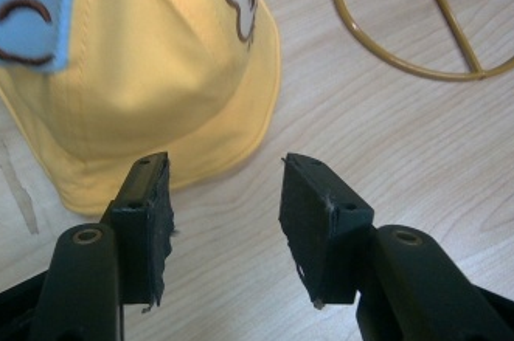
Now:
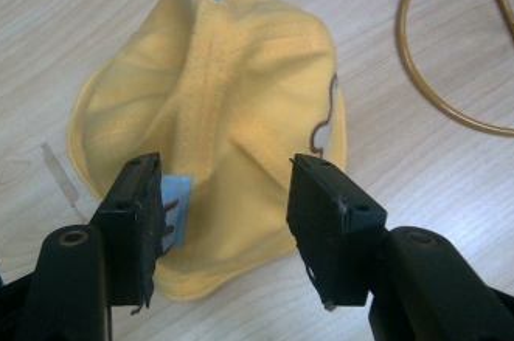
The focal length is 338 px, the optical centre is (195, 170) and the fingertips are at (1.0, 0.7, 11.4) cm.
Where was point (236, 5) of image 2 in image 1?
out of view
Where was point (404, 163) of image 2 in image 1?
[336, 98]
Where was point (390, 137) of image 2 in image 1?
[325, 72]
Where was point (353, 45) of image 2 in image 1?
out of view
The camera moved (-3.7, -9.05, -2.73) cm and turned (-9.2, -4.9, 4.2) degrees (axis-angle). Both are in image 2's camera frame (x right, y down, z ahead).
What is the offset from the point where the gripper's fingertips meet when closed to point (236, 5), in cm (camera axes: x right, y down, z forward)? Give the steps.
Same point in image 1: out of view, so can't triangulate
Estimated depth ~ 14.5 cm
Right of the camera = (x - centre x) * depth / focal length = (236 - 195) * 14.5 / 338 = 1.8 cm
Down from the camera = (y - centre y) * depth / focal length = (5 - 170) * 14.5 / 338 = -7.1 cm
Offset = (right, down, depth) - fingertips = (1.8, -7.1, 14.5) - (1.0, 0.7, 11.4) = (0.8, -7.8, 3.1) cm
Would the fingertips close on that exact spot? no
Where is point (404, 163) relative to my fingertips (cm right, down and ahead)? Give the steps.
Same point in image 1: (336, 98)
Lens distortion: small
Corrected for the turn = (336, 98) rotated by (9.2, 4.9, -4.2) degrees = (372, 22)
Disparity in y = 22 - 163 = -141 px
Pixels from centre = 22 - 170 = -148 px
Depth = (focal length * move down - pixels from centre * move ahead) / disparity = (338 * (-9.05) - (-148) * (-2.73)) / (-141) = (-3058.9 - 404.04) / (-141) = -3462.94 / (-141) = 24.6 cm
Right of the camera ~ 15.4 cm
Down from the camera ~ -0.5 cm
Offset = (right, down, depth) - fingertips = (15.4, -0.5, 24.6) - (1.0, 0.7, 11.4) = (14.4, -1.2, 13.2) cm
Would the fingertips close on that exact spot? no
